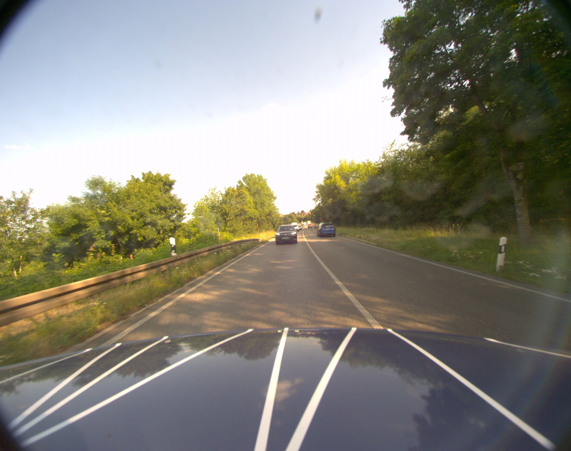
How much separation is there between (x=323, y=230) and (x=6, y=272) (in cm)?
2703

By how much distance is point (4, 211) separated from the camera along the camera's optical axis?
1624 centimetres

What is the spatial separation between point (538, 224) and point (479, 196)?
16.8 feet

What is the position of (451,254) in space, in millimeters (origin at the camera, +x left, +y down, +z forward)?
(-7272, 1168, 8846)

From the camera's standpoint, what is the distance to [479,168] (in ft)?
55.4

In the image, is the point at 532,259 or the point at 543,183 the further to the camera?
the point at 543,183

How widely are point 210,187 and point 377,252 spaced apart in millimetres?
33207

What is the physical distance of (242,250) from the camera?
40.4ft

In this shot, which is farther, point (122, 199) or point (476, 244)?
point (122, 199)

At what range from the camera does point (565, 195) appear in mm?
13056

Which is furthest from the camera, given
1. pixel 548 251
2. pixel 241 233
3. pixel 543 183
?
pixel 241 233

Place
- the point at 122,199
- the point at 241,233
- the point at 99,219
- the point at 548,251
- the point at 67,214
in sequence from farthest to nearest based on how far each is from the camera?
the point at 241,233 → the point at 122,199 → the point at 99,219 → the point at 67,214 → the point at 548,251

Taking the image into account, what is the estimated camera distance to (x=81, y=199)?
13.1 meters

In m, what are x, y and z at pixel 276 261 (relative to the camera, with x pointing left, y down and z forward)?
(0.47, 1.57, 9.31)

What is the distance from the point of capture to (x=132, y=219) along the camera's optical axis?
1448 cm

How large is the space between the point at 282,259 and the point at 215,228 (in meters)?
23.7

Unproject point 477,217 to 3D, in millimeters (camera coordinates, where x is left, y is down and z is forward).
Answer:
(-17137, -898, 17983)

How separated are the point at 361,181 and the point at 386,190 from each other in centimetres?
898

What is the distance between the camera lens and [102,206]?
48.9 feet

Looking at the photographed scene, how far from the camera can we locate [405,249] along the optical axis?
11389mm

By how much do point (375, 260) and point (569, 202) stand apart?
546 inches

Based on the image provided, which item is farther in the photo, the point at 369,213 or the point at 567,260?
the point at 369,213

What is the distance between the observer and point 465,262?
25.2 ft
